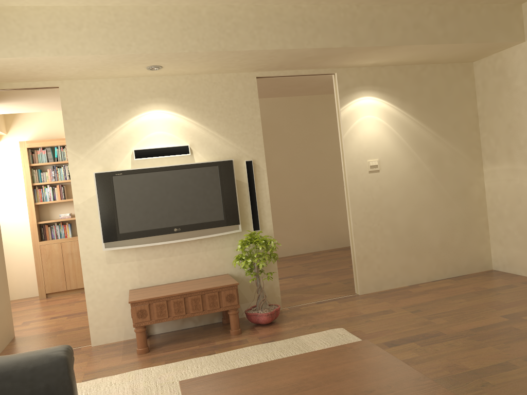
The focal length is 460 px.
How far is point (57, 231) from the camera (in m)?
7.301
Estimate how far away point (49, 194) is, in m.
7.228
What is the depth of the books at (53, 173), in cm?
726.5
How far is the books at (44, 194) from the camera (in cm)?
722.5
